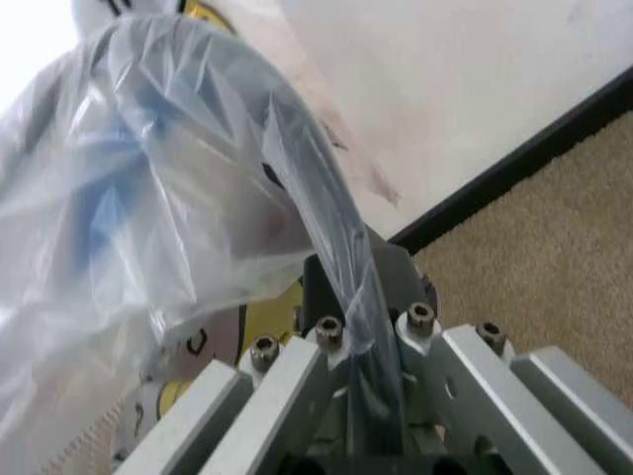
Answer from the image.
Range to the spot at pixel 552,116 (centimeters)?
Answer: Around 44.5 centimeters.
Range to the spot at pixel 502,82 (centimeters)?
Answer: Around 41.3 centimeters.
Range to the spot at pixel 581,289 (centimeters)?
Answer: Around 39.3 centimeters.
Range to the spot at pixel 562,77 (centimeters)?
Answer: Around 41.4 centimeters.
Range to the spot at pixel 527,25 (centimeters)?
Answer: Around 37.6 centimeters.
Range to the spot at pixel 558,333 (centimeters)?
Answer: Around 38.9 centimeters.
